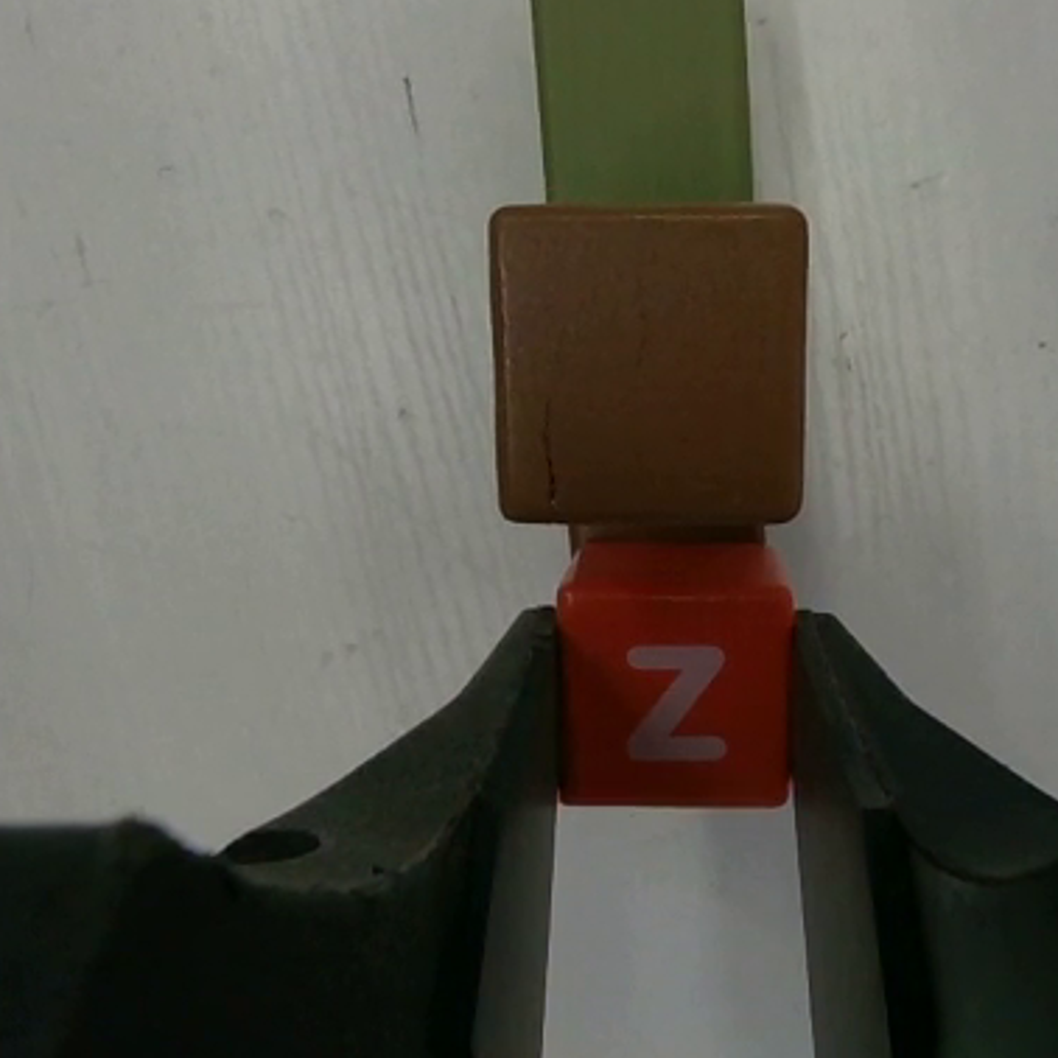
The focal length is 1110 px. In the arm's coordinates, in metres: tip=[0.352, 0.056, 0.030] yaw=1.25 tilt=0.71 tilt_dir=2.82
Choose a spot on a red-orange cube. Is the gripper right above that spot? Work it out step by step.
Red-orange cube: at (670, 628)
Where the gripper would land: (686, 608)
Error right in the picture ≈ -0.002 m
Error up in the picture ≈ 0.002 m
Picture right, in the arm's axes = (cos(yaw), sin(yaw)) = (cos(1.25), sin(1.25)) = (0.315, 0.949)
Picture up, in the arm's axes = (-sin(yaw), cos(yaw)) = (-0.949, 0.315)
Move = error right × picture right + error up × picture up = -0.002 × (0.315, 0.949) + 0.002 × (-0.949, 0.315) = (-0.003, -0.001) m
Goal = tip + move = (0.352, 0.056) + (-0.003, -0.001) = (0.349, 0.055) m
Length of the move = √((-0.003)² + (-0.001)²) = 0.003 m
Lined up (within 0.02 m)? 0.003 < 0.02, so yes
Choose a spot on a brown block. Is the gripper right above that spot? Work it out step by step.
Brown block: at (647, 320)
Where the gripper would land: (686, 608)
Error right in the picture ≈ -0.003 m
Error up in the picture ≈ 0.040 m
Picture right, in the arm's axes = (cos(yaw), sin(yaw)) = (cos(1.25), sin(1.25)) = (0.315, 0.949)
Picture up, in the arm's axes = (-sin(yaw), cos(yaw)) = (-0.949, 0.315)
Move = error right × picture right + error up × picture up = -0.003 × (0.315, 0.949) + 0.040 × (-0.949, 0.315) = (-0.039, 0.010) m
Goal = tip + move = (0.352, 0.056) + (-0.039, 0.010) = (0.313, 0.066) m
Length of the move = √((-0.039)² + 0.010²) = 0.040 m
Lined up (within 0.02 m)? 0.040 ≥ 0.02, so no
